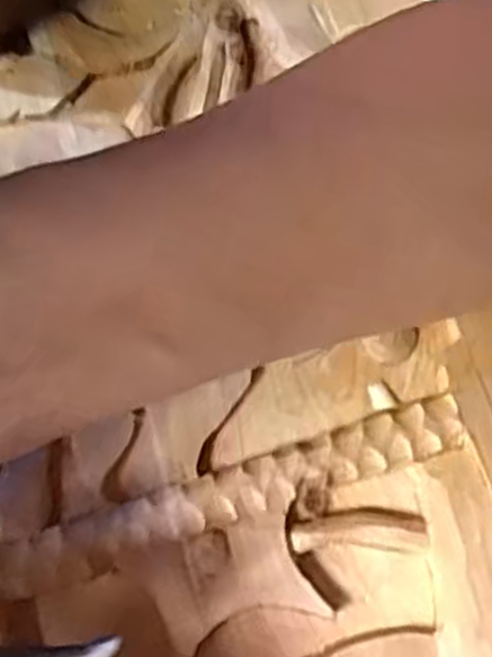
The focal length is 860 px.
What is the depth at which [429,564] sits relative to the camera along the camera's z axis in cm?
28.0

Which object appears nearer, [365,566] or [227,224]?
[227,224]

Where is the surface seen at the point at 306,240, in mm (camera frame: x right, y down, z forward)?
(15, -21, 204)

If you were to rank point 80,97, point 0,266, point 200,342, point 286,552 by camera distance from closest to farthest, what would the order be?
point 0,266
point 200,342
point 286,552
point 80,97

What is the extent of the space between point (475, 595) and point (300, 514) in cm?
5.8

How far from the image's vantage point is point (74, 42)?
0.311 metres

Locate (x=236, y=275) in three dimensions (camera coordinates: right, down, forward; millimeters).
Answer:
(-2, -13, 203)

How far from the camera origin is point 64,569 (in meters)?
0.271

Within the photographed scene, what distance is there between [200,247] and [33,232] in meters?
0.036

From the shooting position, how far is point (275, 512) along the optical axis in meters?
0.276

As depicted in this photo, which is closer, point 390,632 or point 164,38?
point 390,632

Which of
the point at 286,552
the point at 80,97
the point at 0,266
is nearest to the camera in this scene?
the point at 0,266

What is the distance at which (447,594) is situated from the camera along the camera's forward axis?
27.4 centimetres

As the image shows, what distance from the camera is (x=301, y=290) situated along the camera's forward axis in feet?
0.704

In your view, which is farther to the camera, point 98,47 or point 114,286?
point 98,47

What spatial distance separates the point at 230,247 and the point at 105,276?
0.029 meters

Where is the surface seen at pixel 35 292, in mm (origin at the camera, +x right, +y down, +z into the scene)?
(-45, -8, 189)

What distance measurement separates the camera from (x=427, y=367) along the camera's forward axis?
0.295m

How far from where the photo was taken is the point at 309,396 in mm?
291

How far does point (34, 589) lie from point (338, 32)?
215 millimetres

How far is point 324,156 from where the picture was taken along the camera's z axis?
0.671ft

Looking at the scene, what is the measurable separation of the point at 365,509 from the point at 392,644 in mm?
38
